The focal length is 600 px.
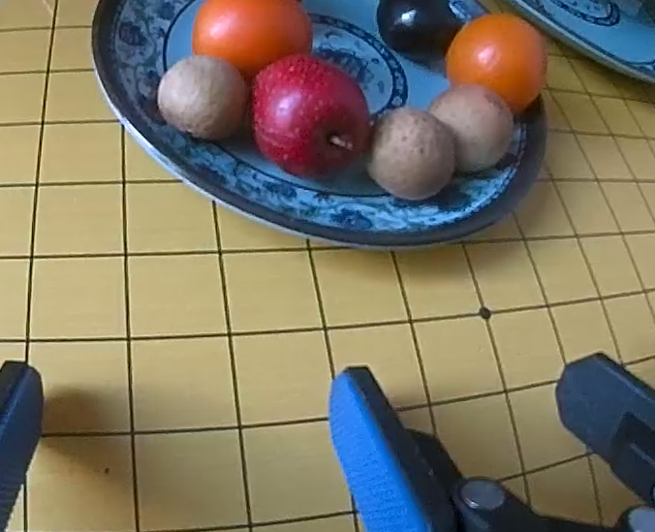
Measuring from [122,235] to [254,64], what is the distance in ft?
0.184

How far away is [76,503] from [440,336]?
0.318ft

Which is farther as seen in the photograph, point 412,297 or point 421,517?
point 412,297

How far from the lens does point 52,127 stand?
15.1cm

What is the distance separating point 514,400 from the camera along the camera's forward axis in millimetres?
151

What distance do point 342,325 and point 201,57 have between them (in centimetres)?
7.6

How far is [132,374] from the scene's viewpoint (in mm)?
126

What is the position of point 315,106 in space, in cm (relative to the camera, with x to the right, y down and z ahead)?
(-0.2, -3.8, 13.8)

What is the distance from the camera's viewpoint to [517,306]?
0.544 ft

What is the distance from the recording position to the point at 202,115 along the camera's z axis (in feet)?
0.454

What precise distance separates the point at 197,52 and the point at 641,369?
164mm

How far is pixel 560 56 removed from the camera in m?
0.239

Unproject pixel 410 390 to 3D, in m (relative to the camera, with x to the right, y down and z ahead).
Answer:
(0.021, 0.030, 0.144)

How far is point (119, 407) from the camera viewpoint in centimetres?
12.2

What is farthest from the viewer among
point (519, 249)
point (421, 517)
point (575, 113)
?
point (575, 113)

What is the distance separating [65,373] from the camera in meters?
0.122

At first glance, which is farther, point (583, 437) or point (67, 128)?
point (67, 128)
